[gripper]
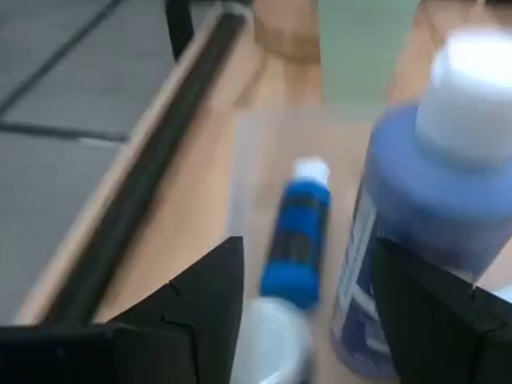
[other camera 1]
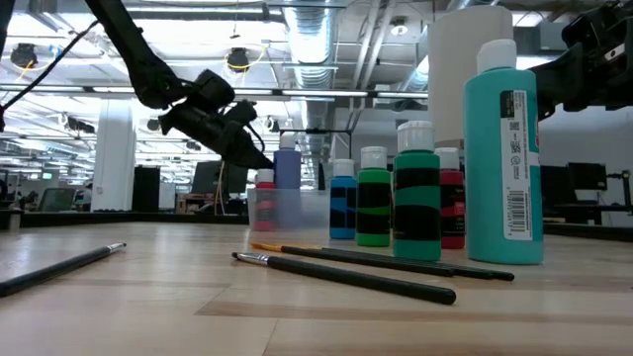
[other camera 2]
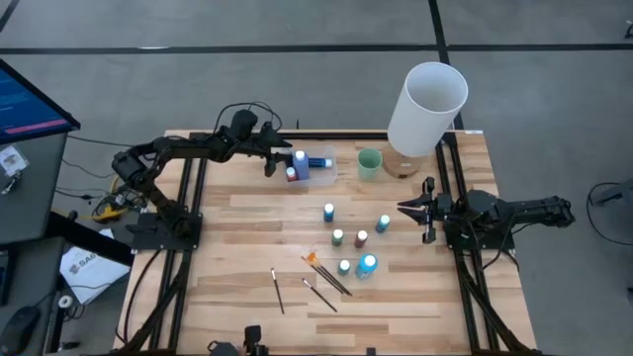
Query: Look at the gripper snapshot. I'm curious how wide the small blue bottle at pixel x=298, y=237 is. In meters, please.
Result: 0.029 m
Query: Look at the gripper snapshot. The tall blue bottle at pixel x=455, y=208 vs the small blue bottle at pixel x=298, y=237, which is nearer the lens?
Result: the tall blue bottle
